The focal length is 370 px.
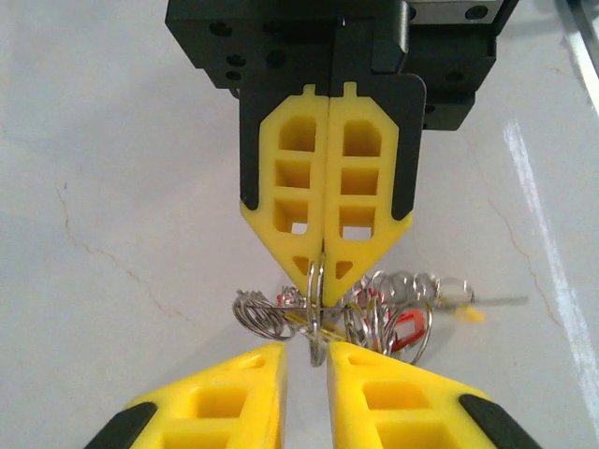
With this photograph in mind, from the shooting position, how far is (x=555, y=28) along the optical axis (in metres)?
0.290

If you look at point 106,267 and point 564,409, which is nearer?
point 564,409

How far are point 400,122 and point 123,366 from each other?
320 millimetres

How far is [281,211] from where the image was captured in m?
0.113

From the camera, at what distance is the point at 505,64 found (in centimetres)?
29.3

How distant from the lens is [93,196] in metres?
0.366

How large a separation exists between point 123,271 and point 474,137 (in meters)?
0.324

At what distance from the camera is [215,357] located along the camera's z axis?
29.8 centimetres

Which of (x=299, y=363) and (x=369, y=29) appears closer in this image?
(x=369, y=29)

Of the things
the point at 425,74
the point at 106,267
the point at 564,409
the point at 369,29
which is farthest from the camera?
the point at 106,267

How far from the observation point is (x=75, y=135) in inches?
15.41

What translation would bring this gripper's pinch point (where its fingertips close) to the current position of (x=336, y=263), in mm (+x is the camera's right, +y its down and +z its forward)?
(9, -23, 16)

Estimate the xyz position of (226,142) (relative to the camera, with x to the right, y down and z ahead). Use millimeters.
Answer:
(-69, -76, 342)

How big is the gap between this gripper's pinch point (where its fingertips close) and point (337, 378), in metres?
0.022

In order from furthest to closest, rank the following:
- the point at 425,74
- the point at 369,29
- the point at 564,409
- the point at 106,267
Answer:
the point at 106,267 > the point at 564,409 > the point at 425,74 > the point at 369,29

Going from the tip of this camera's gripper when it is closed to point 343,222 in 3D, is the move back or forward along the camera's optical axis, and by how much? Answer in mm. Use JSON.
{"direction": "forward", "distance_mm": 18}

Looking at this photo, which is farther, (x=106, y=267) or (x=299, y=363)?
(x=106, y=267)

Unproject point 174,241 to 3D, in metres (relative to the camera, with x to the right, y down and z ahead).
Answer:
(-0.113, 0.016, 0.332)

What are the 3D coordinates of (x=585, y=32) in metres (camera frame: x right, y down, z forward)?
(0.222, -0.149, 0.284)

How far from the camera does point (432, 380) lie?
70 mm

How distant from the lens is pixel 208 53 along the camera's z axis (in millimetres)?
117

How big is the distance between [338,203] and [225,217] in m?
0.232

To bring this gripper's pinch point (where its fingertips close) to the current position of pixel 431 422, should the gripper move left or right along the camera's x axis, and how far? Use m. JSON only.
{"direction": "right", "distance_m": 0.019}

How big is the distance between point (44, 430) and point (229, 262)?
0.223 metres

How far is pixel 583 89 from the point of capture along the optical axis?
0.275 metres

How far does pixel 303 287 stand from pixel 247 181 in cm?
3.6

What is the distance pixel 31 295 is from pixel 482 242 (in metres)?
0.412
